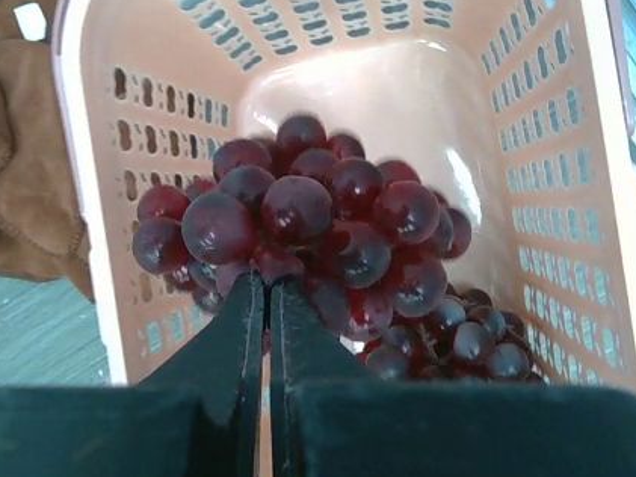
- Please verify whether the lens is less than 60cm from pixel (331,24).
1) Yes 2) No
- 1
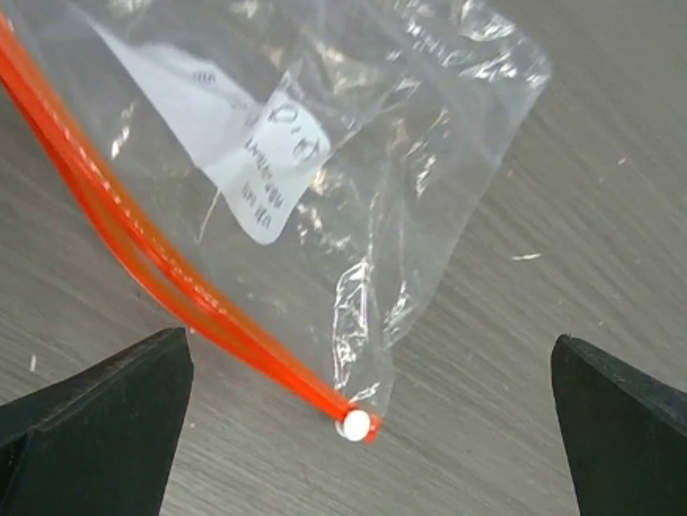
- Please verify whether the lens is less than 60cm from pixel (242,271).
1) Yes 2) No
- 1
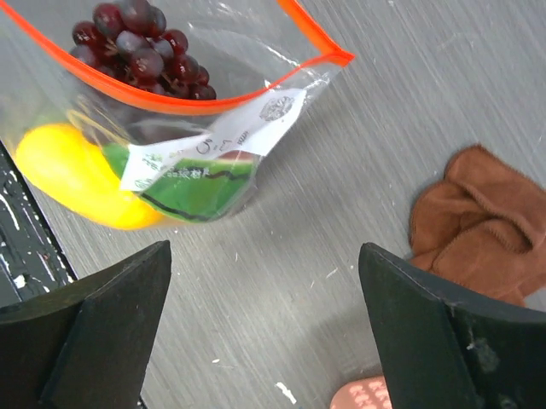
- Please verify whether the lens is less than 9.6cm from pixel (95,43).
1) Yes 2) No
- 2
